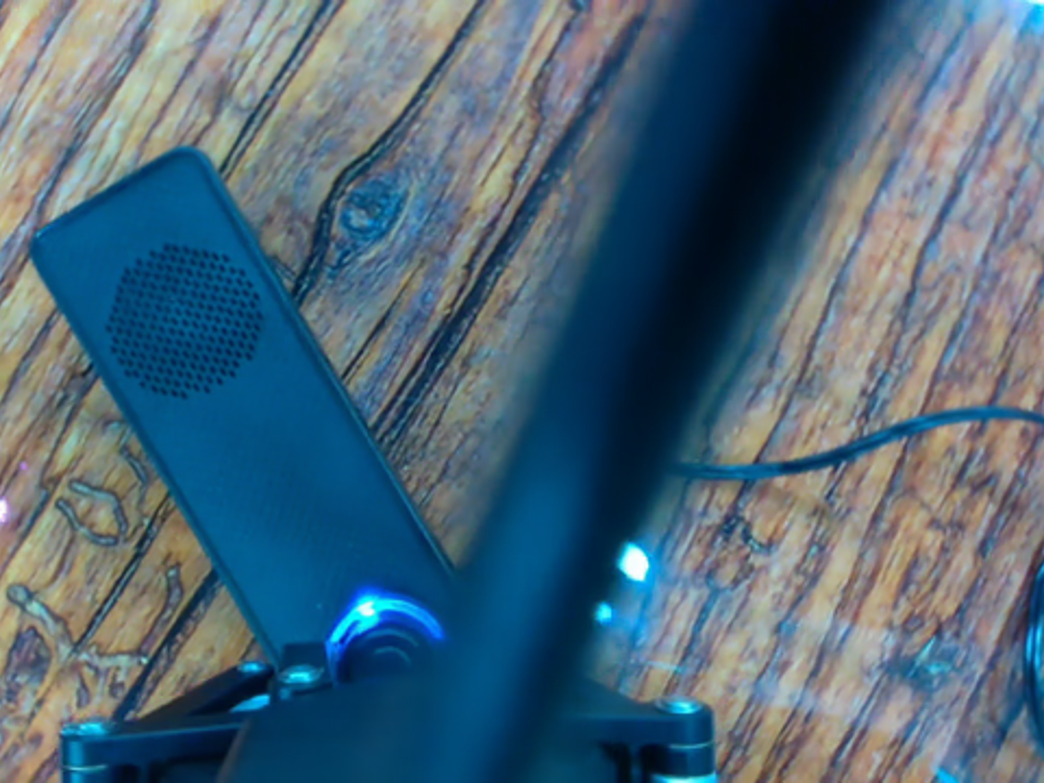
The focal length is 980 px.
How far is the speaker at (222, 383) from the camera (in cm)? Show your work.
Real size ≈ 13.8 cm
Opposite edges: (108, 190), (353, 604)
Size in pixels = √((353 - 108)² + (604 - 190)²) = 481 px
Depth = focal length · real size / size in pixels = 980 · 13.8 / 481 = 28.1 cm
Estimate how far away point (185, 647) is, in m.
0.337
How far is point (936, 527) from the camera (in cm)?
34.3
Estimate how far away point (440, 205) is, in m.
0.340
